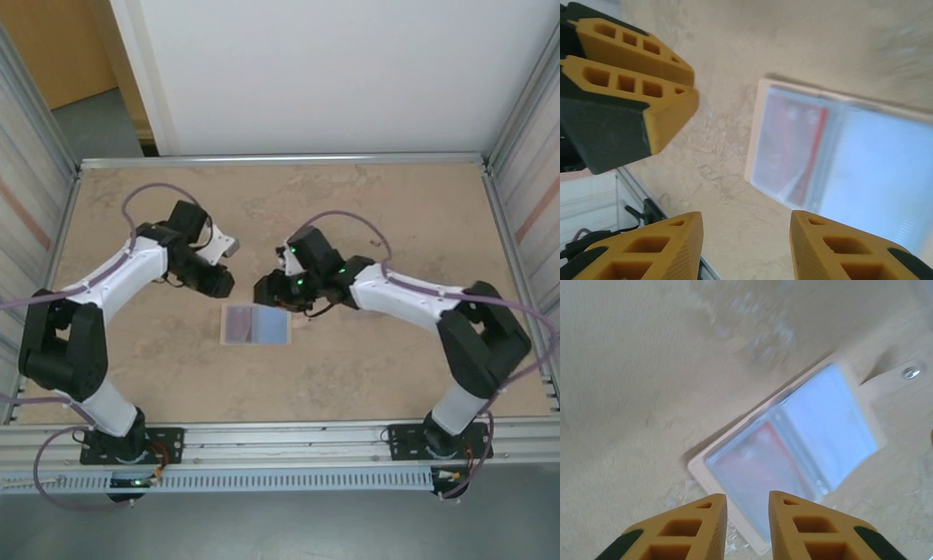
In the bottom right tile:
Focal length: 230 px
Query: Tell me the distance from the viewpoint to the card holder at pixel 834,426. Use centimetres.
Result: 20.1 cm.
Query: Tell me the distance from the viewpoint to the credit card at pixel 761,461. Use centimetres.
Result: 18.6 cm.
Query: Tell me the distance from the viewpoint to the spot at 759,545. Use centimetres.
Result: 19.7 cm.
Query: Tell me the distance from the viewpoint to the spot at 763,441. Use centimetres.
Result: 18.4 cm.
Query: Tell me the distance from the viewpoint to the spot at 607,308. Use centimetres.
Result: 14.7 cm.
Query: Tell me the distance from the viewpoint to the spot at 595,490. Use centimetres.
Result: 15.6 cm.
